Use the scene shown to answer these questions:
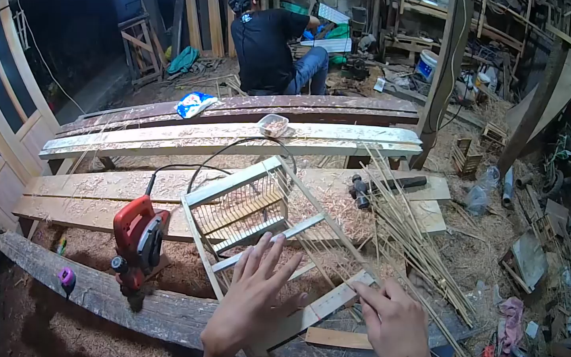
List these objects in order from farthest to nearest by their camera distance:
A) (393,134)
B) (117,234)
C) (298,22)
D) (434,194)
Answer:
(298,22)
(393,134)
(434,194)
(117,234)

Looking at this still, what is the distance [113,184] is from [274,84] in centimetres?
111.9

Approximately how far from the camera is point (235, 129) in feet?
2.939

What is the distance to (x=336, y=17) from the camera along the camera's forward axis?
246.1 cm

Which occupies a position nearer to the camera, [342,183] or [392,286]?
[392,286]

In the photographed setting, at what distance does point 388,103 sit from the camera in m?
0.982

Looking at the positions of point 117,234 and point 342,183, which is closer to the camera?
point 117,234

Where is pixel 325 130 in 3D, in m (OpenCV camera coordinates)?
(0.151, -0.178, 0.892)

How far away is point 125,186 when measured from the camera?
73.3cm

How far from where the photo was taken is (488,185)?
1.221m

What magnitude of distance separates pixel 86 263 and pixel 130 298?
881mm

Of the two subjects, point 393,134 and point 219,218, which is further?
point 393,134

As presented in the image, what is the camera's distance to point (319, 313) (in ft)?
0.970

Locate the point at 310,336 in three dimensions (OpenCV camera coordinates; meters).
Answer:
(0.056, 0.336, 0.440)

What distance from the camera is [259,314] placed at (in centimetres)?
25.4

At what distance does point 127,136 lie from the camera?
0.896 metres

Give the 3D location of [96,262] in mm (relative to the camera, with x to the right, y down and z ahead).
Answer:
(-1028, 460, 975)

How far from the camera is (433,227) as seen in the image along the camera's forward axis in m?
0.629

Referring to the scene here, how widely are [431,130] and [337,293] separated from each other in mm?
1127

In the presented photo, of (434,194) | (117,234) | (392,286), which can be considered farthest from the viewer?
(434,194)

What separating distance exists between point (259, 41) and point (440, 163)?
1.534 meters

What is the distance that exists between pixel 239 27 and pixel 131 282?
4.757 ft

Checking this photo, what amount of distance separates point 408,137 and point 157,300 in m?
0.991
